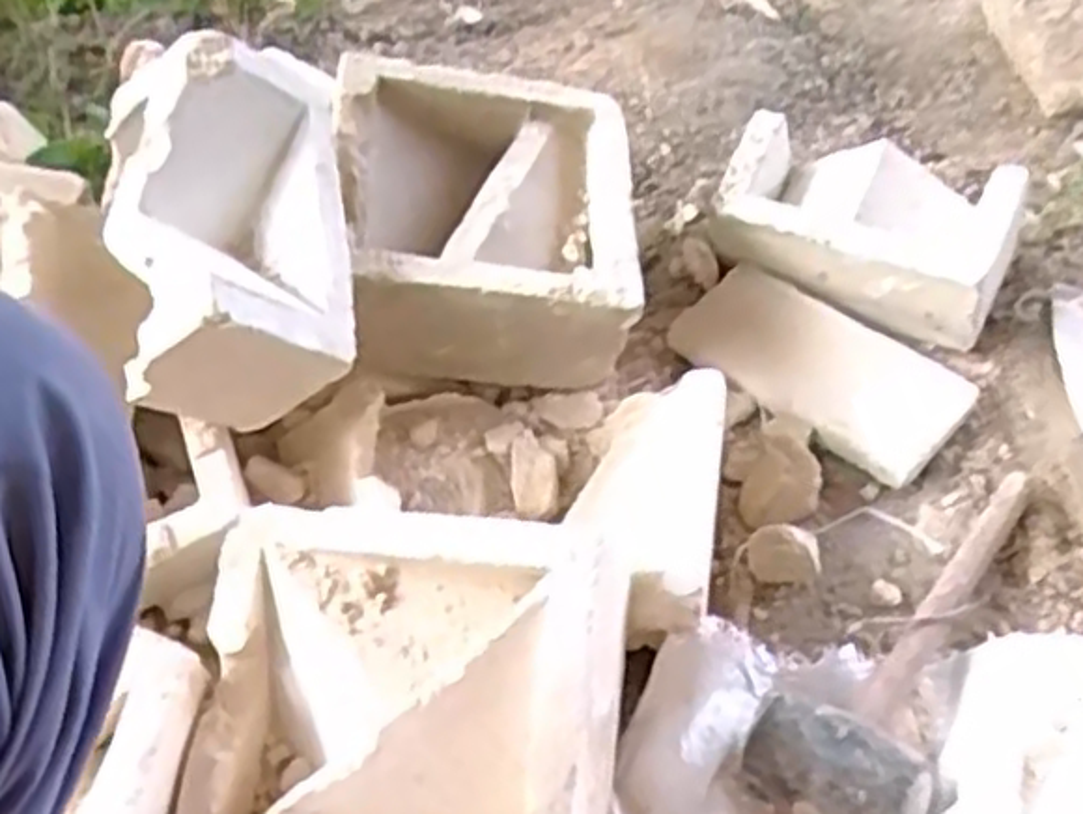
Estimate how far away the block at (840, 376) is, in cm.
83.1
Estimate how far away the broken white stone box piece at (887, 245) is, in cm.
86.1
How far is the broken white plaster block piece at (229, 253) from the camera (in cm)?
66.6
